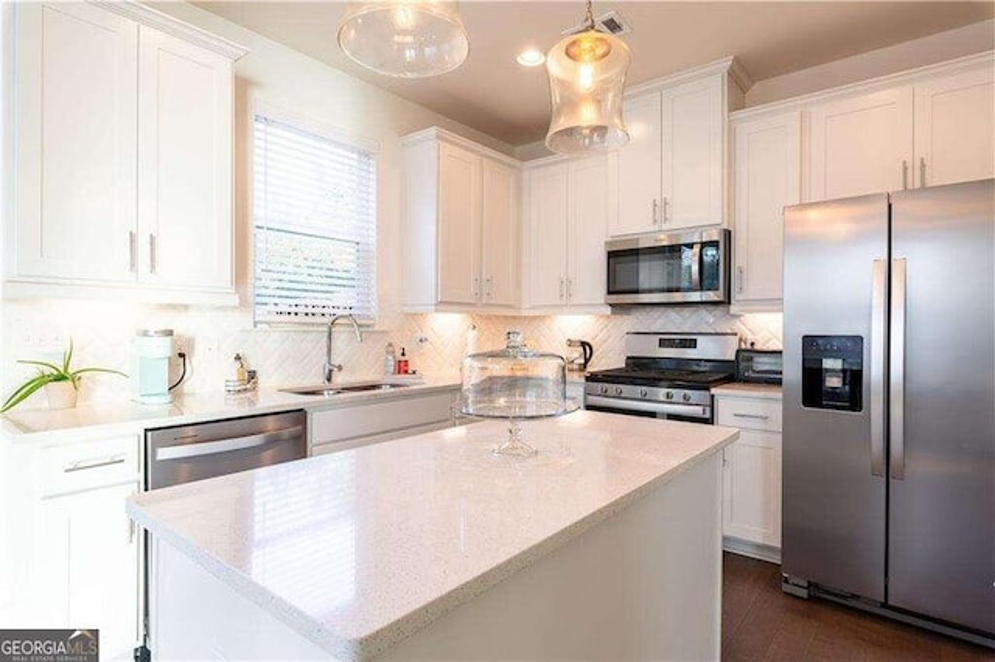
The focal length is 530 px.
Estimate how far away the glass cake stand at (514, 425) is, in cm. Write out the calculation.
Edges: (460, 414), (578, 409)
Physical size: about 32.6 cm
Size in the image = sqrt((578 - 460)^2 + (414 - 409)^2) = 118 px
Depth = focal length * physical size / size in the image = 530 * 32.6 / 118 = 146.4 cm
